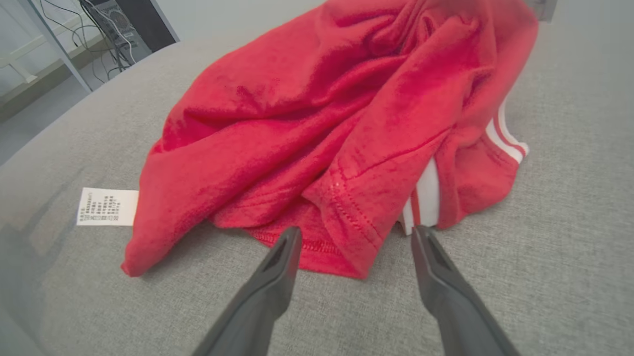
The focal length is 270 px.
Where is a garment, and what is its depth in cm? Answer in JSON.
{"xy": [342, 126], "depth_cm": 14.0}
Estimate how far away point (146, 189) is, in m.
0.168
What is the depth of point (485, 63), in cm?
12.4
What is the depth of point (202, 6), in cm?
73.6
